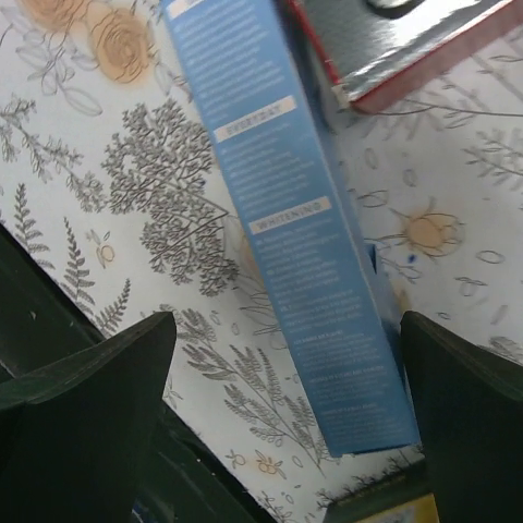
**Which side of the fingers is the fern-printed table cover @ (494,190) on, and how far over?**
Right: 2.8 inches

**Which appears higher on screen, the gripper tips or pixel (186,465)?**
The gripper tips

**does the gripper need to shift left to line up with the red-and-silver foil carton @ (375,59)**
Nope

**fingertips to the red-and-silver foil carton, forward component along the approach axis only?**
1.1 inches

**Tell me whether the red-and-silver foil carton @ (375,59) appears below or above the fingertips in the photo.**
Above

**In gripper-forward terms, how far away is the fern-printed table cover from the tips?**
1.2 inches

